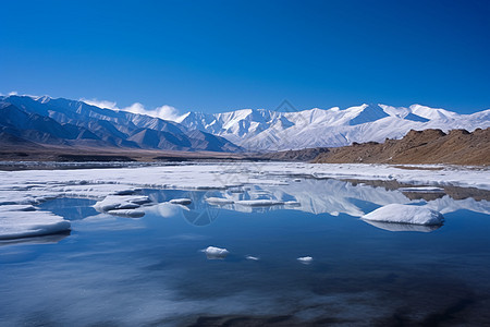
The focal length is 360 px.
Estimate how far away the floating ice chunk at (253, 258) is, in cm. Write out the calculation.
Opposite edges: (245, 257), (259, 259)
Actual span ≈ 34.9 cm
Apparent span = √((259 − 245)² + (259 − 257)²) = 14 px
Depth = focal length × actual span / apparent span = 360 × 34.9 / 14 = 897.4 cm
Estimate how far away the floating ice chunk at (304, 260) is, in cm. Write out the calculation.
Opposite edges: (297, 260), (313, 258)
Actual span ≈ 36.9 cm
Apparent span = √((313 − 297)² + (260 − 258)²) = 16 px
Depth = focal length × actual span / apparent span = 360 × 36.9 / 16 = 830.2 cm
